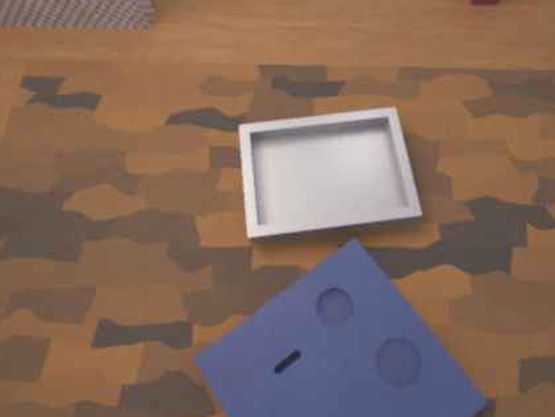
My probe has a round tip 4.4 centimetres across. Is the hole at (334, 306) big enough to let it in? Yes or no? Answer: no
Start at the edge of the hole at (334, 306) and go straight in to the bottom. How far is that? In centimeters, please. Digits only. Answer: 0.5
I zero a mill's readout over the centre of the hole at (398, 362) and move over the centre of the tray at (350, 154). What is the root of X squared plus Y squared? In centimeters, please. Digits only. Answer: 15.9
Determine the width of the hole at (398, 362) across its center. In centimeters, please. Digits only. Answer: 3.4
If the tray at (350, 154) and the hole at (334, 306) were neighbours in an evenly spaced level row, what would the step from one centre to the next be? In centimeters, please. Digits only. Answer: 11.2
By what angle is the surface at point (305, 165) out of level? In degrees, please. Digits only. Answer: 0
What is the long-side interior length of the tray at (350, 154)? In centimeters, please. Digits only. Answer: 12.4
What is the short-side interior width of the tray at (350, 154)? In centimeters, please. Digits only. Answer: 8.6
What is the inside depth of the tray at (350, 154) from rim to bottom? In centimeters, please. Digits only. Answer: 1.5
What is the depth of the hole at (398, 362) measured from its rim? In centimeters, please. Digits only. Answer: 0.3
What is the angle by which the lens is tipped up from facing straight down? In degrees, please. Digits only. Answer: 19
